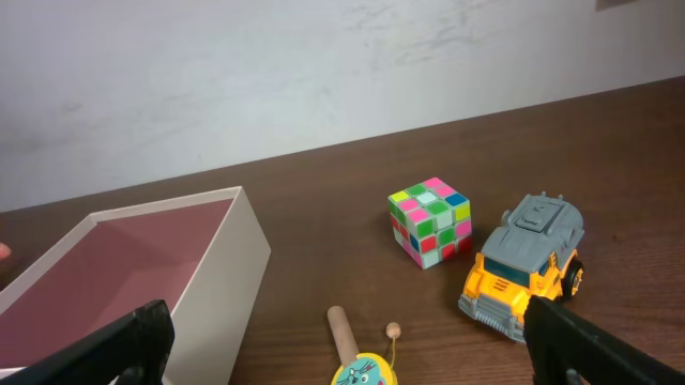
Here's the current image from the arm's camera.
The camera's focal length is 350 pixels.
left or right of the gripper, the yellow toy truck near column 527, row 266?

Right

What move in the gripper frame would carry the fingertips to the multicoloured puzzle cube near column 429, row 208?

Right by 8.0 cm, down by 7.3 cm, forward by 20.7 cm

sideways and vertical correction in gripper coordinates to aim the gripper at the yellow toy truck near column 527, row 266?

Right by 12.1 cm, down by 6.6 cm

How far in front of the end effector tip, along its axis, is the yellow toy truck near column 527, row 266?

~11.2 cm

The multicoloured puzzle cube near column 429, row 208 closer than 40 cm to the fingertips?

Yes

